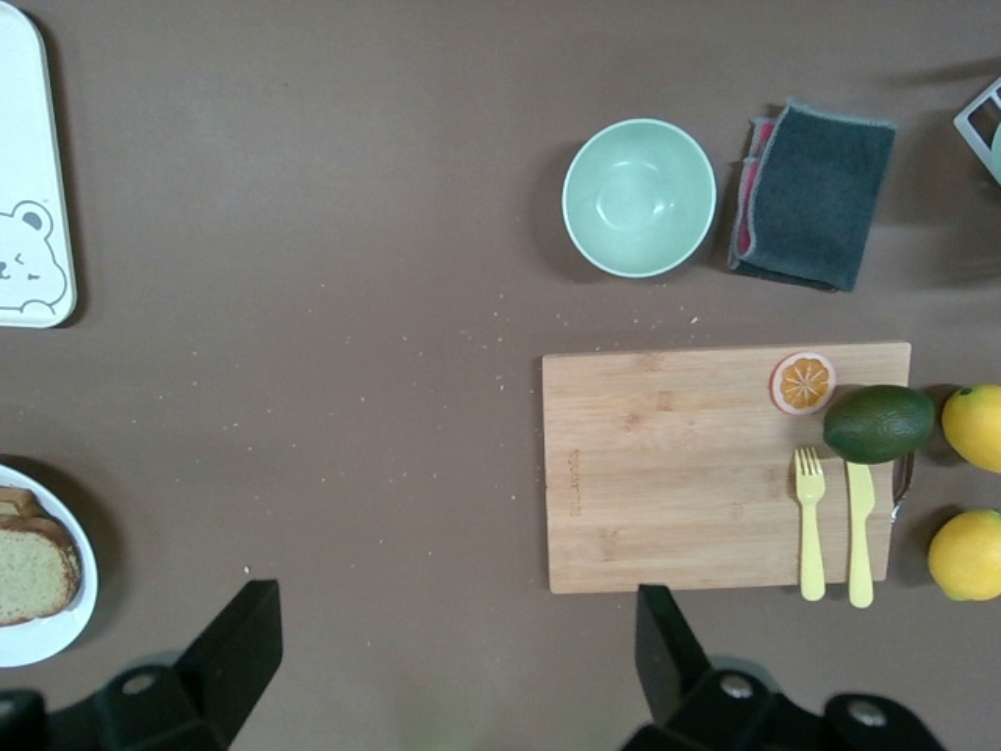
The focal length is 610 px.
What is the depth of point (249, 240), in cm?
54.2
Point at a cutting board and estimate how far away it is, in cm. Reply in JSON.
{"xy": [668, 445], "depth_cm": 56.0}
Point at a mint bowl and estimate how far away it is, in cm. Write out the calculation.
Location: (642, 183)
Endpoints: (638, 119), (638, 276)
Apparent span = 276 - 119 = 157 px
Physical span ~ 12.0 cm
Distance = focal length * physical span / apparent span = 610 * 12.0 / 157 = 46.6 cm
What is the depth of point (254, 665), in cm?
13.4
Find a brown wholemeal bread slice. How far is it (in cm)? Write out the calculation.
Location: (39, 559)
Endpoints: (40, 517), (40, 617)
Apparent span = 617 - 517 = 100 px
Physical span ~ 10.0 cm
Distance = focal length * physical span / apparent span = 610 * 10.0 / 100 = 61.0 cm
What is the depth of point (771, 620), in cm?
61.4
